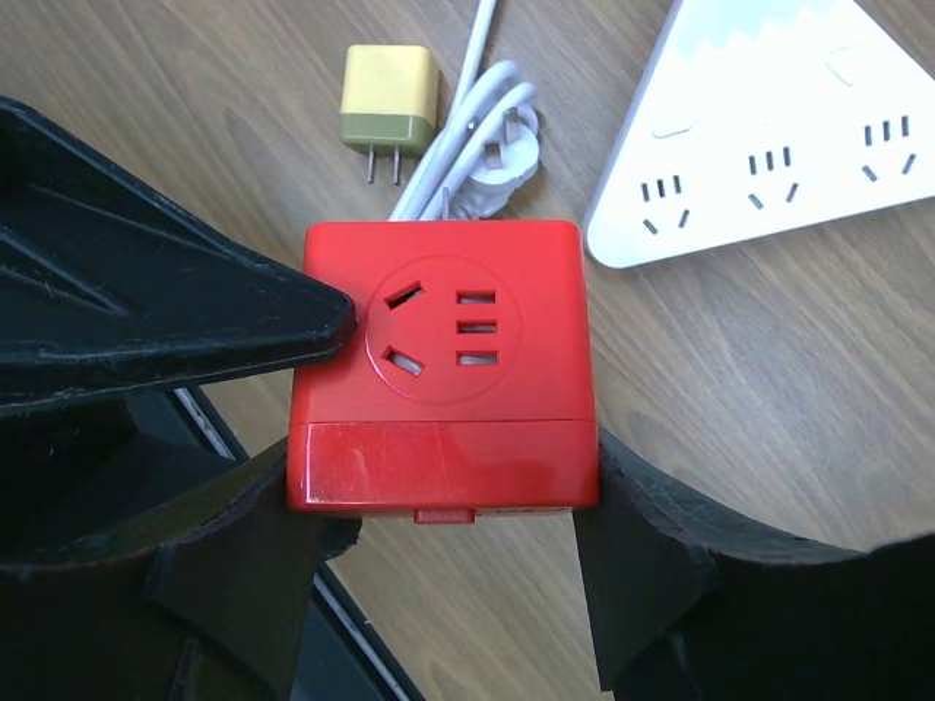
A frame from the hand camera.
<question>Keeping the red socket cube located at (446, 352) visible while masking the white triangular power strip, from which side of the image should a card slide in: left or right?</question>
<answer>right</answer>
<question>If the image were wrongly displayed as its mirror image, which way would one look from the red socket cube located at (446, 352) to find the white triangular power strip, right or left?</question>
<answer>left</answer>
<question>Plotting raw top-origin pixel (x, y) centers on a standard y-up chart, which point sits nearer the chart's bottom, the red socket cube located at (446, 352) or the white triangular power strip?</question>
<answer>the white triangular power strip</answer>
<question>With one ping from a sonar on the camera, would it pick up the echo off the red socket cube located at (446, 352) before the one off the yellow charger?</question>
<answer>yes</answer>
<question>Looking from the bottom of the picture upward, is the white triangular power strip seen earlier than the red socket cube located at (446, 352)?</question>
<answer>no</answer>
